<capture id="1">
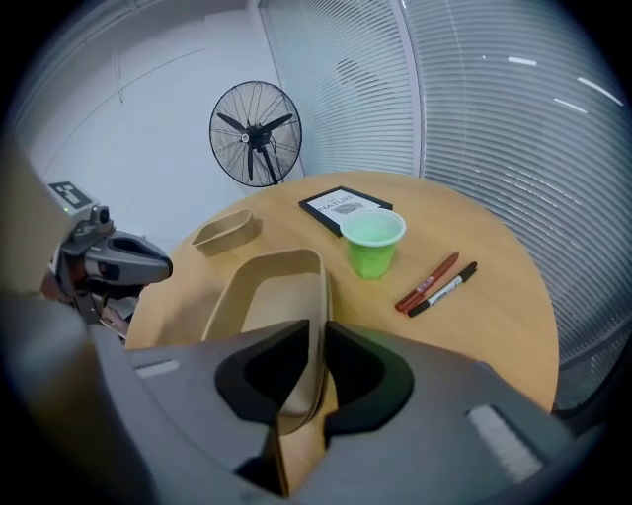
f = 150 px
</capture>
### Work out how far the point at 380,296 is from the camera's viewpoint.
approx. 17.3 centimeters

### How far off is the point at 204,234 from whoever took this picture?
approx. 36.3 centimeters

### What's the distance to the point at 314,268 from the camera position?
approx. 17.6 centimeters

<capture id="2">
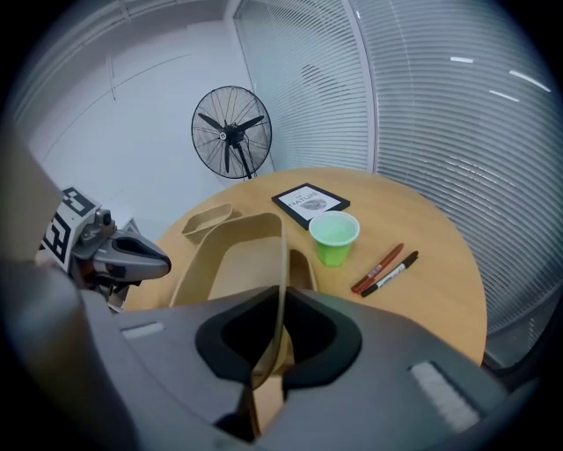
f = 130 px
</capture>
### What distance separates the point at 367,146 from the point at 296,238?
approx. 56.1 centimeters

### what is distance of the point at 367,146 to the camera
approx. 50.3 centimeters

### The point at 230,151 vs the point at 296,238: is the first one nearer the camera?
nope

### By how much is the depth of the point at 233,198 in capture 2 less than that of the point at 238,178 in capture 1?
53.0 centimeters

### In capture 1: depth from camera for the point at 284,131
approx. 84.9 centimeters

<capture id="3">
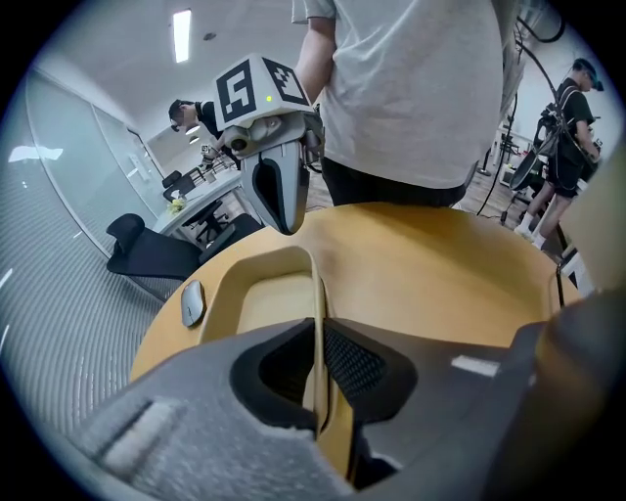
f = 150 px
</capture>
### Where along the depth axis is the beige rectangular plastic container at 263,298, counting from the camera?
approx. 15.9 centimeters

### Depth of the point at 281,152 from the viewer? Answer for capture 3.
approx. 14.2 centimeters

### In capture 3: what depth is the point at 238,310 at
approx. 15.3 centimeters

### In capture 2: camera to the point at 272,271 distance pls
approx. 15.0 centimeters

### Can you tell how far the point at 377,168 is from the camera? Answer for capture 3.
approx. 25.4 centimeters

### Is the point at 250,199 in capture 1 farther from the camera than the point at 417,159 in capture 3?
yep

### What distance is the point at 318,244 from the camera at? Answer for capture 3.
approx. 26.9 centimeters

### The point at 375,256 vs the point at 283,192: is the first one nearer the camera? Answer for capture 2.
yep

